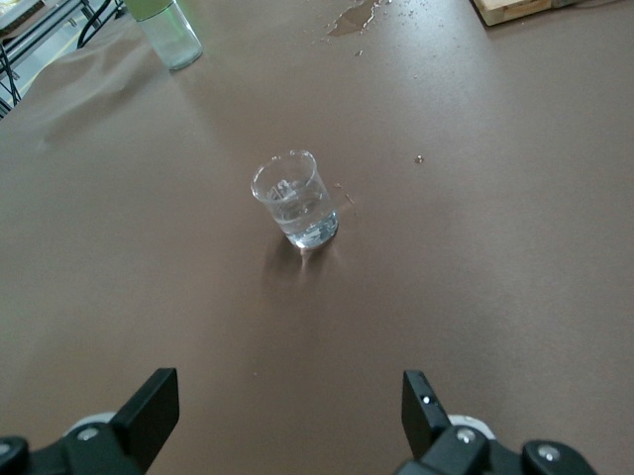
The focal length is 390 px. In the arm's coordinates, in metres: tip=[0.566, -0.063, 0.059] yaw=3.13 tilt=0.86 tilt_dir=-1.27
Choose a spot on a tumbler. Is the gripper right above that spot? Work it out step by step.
Tumbler: at (294, 200)
Going straight down, the gripper lands at: (341, 419)
Error right in the image ≈ -0.015 m
Error up in the image ≈ 0.138 m
Image right, in the arm's axes = (cos(yaw), sin(yaw)) = (cos(3.13), sin(3.13)) = (-1.000, 0.012)
Image up, in the arm's axes = (-sin(yaw), cos(yaw)) = (-0.012, -1.000)
Move = error right × image right + error up × image up = -0.015 × (-1.000, 0.012) + 0.138 × (-0.012, -1.000) = (0.013, -0.138) m
Goal = tip + move = (0.566, -0.063) + (0.013, -0.138) = (0.579, -0.201) m
Length of the move = √(0.013² + (-0.138)²) = 0.139 m
Lined up (within 0.02 m)? 0.139 ≥ 0.02, so no
